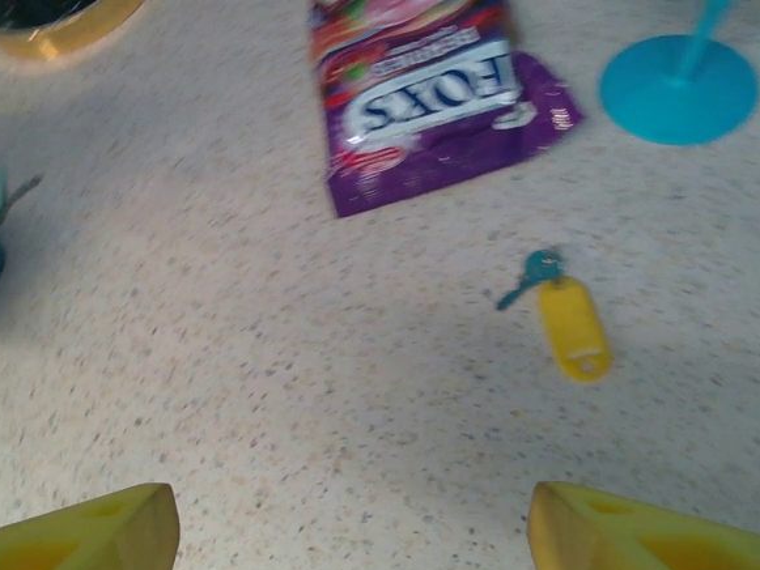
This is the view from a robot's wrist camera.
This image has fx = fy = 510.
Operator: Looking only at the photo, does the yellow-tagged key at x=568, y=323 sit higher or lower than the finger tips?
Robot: In the photo, the yellow-tagged key at x=568, y=323 appears higher than the finger tips.
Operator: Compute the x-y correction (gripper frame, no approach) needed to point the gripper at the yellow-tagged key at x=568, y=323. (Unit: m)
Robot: You'd move 0.097 m to the right and 0.029 m down.
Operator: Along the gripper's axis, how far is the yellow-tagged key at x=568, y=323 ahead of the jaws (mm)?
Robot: That'd be 134 mm.
